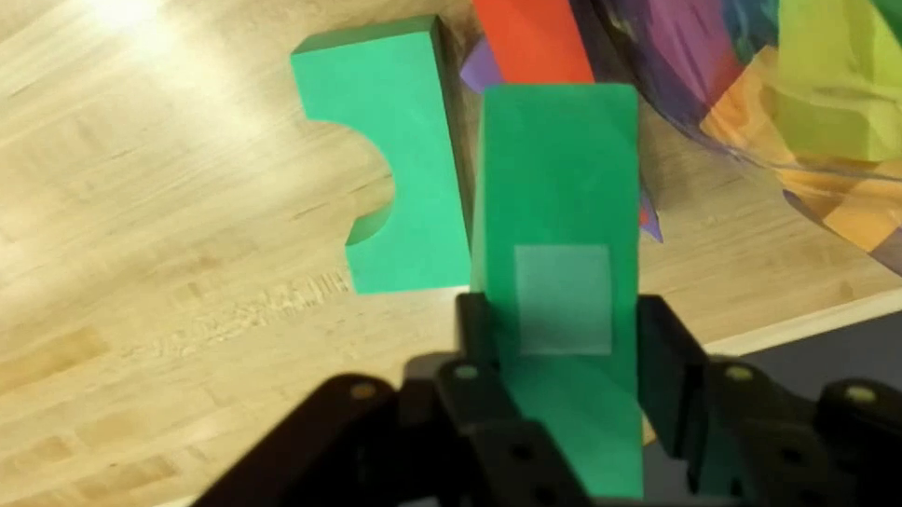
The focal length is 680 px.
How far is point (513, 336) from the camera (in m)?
0.156
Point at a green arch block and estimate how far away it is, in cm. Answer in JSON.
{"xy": [411, 155], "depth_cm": 37.4}
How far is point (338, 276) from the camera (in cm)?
46.5
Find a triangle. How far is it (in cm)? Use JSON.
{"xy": [561, 171], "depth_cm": 15.7}
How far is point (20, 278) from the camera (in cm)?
49.2
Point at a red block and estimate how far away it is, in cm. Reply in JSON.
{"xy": [527, 10], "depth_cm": 29.1}
